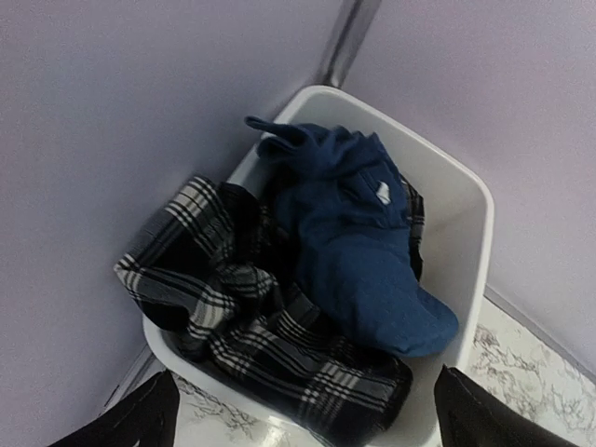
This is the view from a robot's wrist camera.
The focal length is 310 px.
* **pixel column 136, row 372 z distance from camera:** 33.4 cm.
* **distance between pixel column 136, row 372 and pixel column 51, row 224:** 29.2 cm.
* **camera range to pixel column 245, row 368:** 20.5 cm.
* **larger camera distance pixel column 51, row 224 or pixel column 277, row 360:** Pixel column 277, row 360.
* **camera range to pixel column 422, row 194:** 40.7 cm.
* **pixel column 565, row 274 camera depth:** 38.6 cm.
